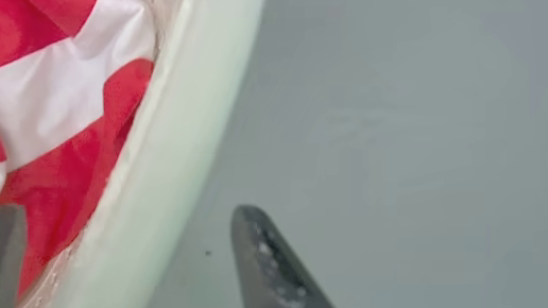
### Is the spot at pixel (319, 216) out past 0.1 m from the camera?
yes

### Say the depth of the spot at pixel (477, 52). Measure in metres.
0.310

### What's the camera's distance to the spot at pixel (374, 85) (metres)?
0.293

### Estimate the distance from the camera to the spot at pixel (376, 201). Measure in metres.
0.283

### What's the depth of the spot at pixel (446, 99) in this frame (metres)?
0.301

### Can you tell how far the spot at pixel (514, 83) is from the camera (metres)?
0.313

